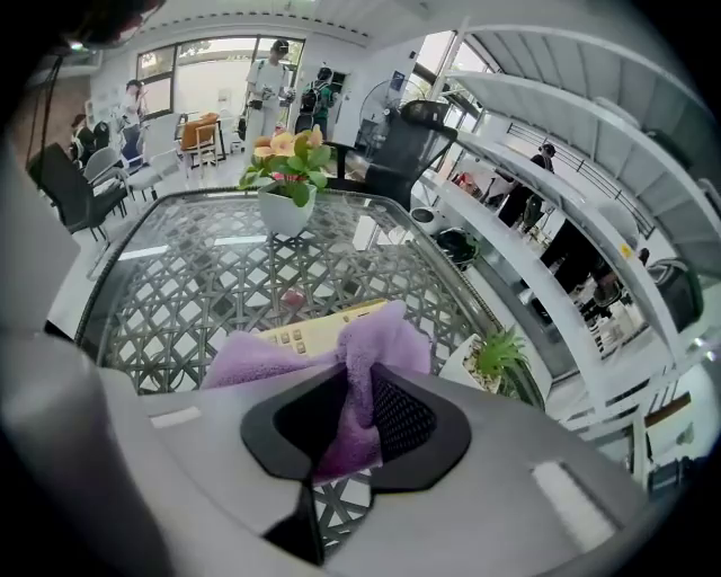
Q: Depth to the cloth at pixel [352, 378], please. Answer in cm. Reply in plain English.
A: The cloth at pixel [352, 378] lies at roughly 9.6 centimetres from the camera.
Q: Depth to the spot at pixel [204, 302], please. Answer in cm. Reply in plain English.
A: Seen from the camera, the spot at pixel [204, 302] lies at a depth of 15.4 centimetres.
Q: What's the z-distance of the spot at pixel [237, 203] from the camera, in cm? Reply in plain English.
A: Relative to the camera, the spot at pixel [237, 203] sits at a depth of 28.2 centimetres.
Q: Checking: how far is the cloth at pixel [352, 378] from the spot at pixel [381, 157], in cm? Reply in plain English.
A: The distance from the cloth at pixel [352, 378] to the spot at pixel [381, 157] is 126.7 centimetres.
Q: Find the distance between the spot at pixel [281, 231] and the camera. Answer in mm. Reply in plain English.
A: The distance from the camera to the spot at pixel [281, 231] is 243 millimetres.
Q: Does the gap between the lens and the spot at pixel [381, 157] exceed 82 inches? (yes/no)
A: no
